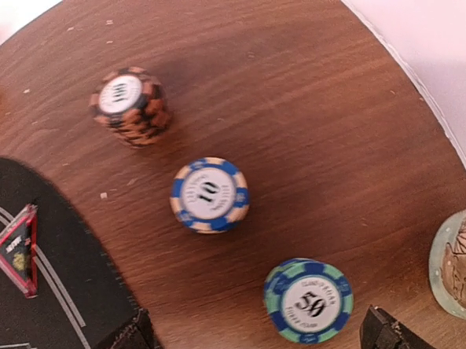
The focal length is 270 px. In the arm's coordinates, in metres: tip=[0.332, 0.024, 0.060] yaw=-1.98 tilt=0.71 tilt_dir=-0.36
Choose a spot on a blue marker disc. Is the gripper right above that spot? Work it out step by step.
Blue marker disc: at (210, 198)
Where the gripper would land: (263, 308)
Error right in the image: about -0.027 m
Error up in the image: about 0.059 m
Image right, in the arm's axes = (cos(yaw), sin(yaw)) = (cos(-1.98), sin(-1.98)) = (-0.398, -0.917)
Image up, in the arm's axes = (-sin(yaw), cos(yaw)) = (0.917, -0.398)
Move = error right * image right + error up * image up = -0.027 * (-0.398, -0.917) + 0.059 * (0.917, -0.398) = (0.065, 0.001) m
Target = tip + move = (0.332, 0.024) + (0.065, 0.001) = (0.397, 0.025) m
Length of the move = sqrt(0.065^2 + 0.001^2) = 0.065 m
Lined up (within 0.02 m)? 0.065 >= 0.02, so no
